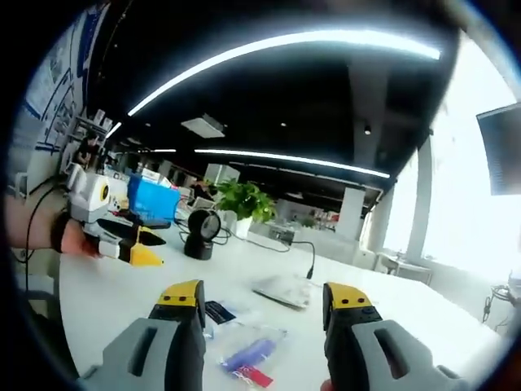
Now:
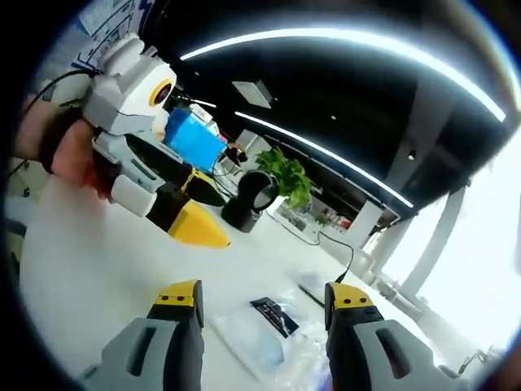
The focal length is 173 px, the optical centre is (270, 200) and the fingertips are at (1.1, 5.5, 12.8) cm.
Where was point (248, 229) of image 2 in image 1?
[207, 256]
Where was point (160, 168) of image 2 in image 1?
[119, 231]
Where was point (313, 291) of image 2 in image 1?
[268, 291]
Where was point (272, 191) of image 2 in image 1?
[216, 221]
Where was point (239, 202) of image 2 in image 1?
[194, 237]
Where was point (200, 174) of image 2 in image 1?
[144, 228]
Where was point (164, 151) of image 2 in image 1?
[119, 221]
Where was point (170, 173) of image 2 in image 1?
[126, 233]
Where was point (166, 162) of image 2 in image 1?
[122, 227]
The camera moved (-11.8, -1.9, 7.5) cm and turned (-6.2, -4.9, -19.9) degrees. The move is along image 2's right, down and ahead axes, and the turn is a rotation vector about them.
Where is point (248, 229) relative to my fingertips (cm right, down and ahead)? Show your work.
Same point in image 1: (207, 256)
Lens distortion: too large to triangulate
Estimated depth ≈ 37.6 cm
Right of the camera = (x − centre x) × depth / focal length = (248 − 270) × 37.6 / 173 = -4.8 cm
Down from the camera = (y − centre y) × depth / focal length = (229 − 200) × 37.6 / 173 = 6.3 cm
From the fingertips = (right, down, depth) − fingertips = (-4.8, 6.3, 37.6) − (1.1, 5.5, 12.8) = (-5.9, 0.8, 24.8) cm
Between the fingers? no
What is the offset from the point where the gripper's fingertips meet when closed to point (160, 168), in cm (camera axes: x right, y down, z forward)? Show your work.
Same point in image 1: (119, 231)
Lens distortion: too large to triangulate
Estimated depth ≈ 14.8 cm
Right of the camera ≈ -11.2 cm
Down from the camera ≈ -3.3 cm
From the fingertips = (right, down, depth) − fingertips = (-11.2, -3.3, 14.8) − (1.1, 5.5, 12.8) = (-12.3, -8.8, 2.0) cm
Between the fingers? no
